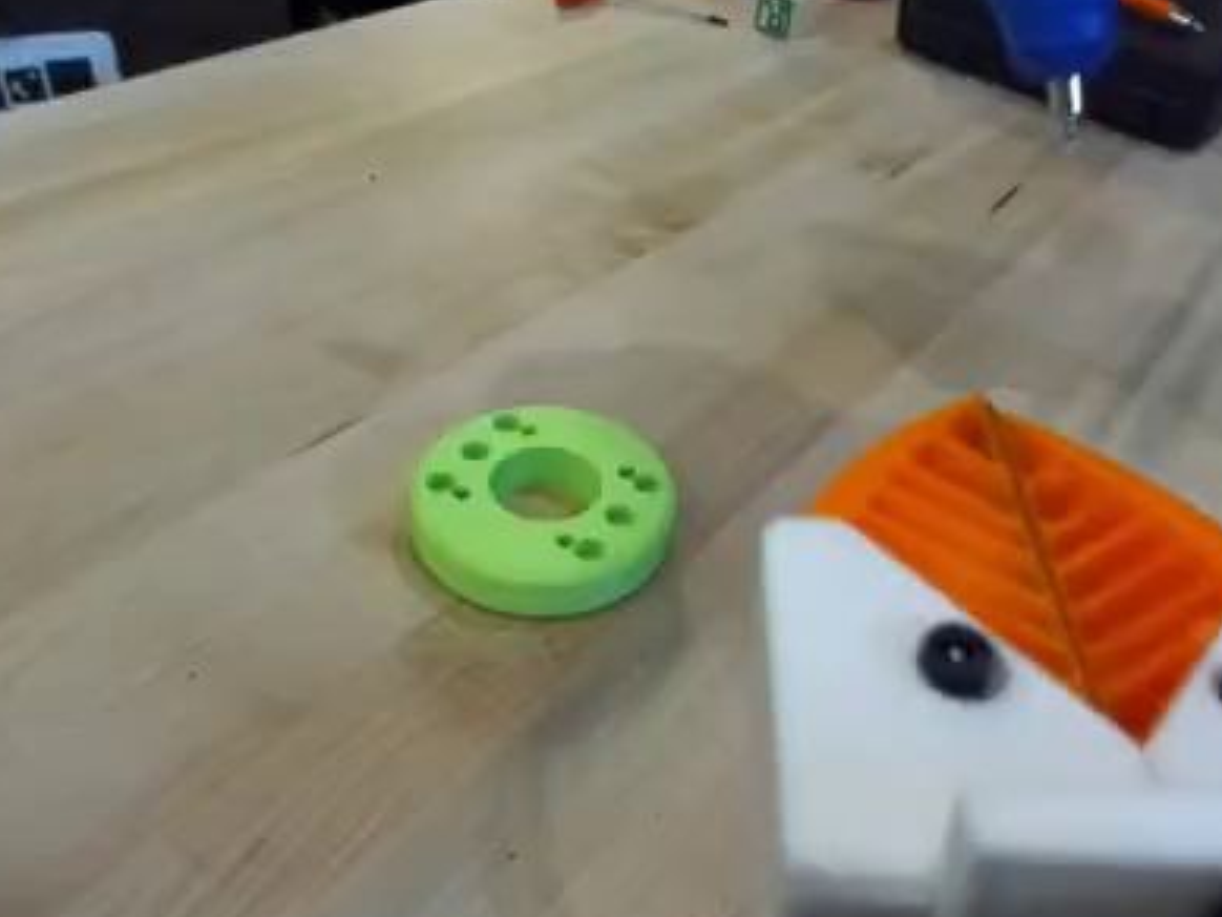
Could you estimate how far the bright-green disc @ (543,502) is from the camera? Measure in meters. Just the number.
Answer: 0.403
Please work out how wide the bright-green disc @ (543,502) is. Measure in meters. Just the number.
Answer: 0.086
